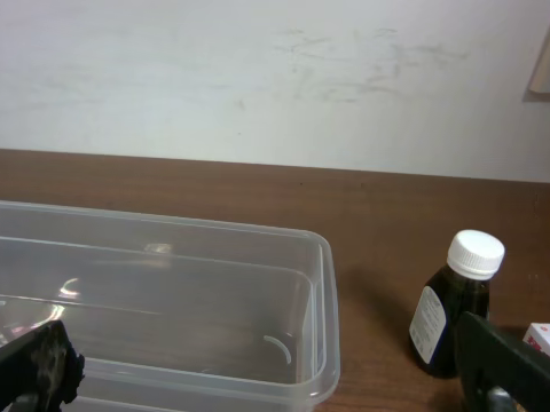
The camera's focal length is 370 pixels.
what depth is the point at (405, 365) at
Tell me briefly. Close to 0.30 meters.
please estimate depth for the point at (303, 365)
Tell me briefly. Close to 0.25 meters.
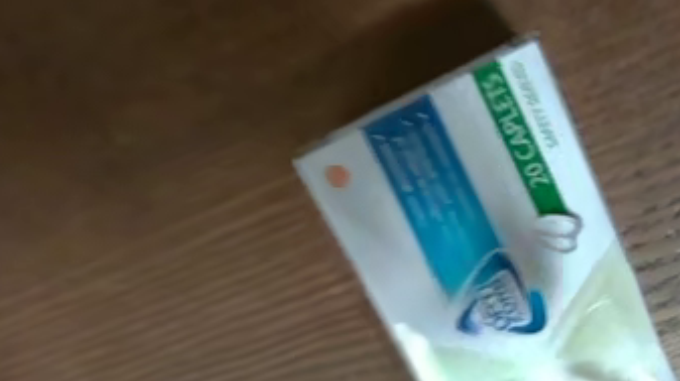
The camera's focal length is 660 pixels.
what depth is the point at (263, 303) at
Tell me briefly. Close to 0.17 meters.
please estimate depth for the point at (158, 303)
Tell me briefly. Close to 0.17 meters.
